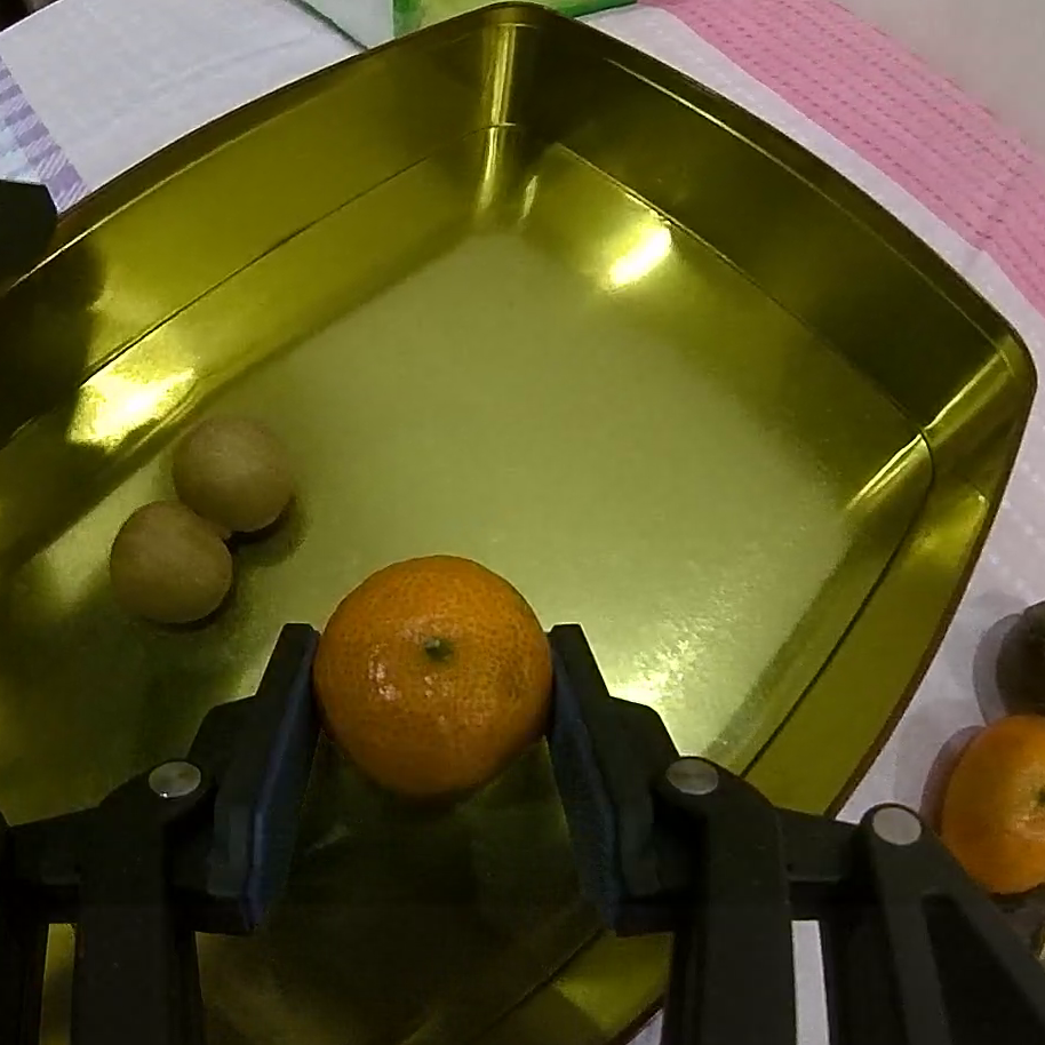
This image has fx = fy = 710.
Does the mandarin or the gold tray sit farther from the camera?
The gold tray.

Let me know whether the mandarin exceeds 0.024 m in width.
Yes.

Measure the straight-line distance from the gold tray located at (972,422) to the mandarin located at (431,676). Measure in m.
Around 0.147 m.

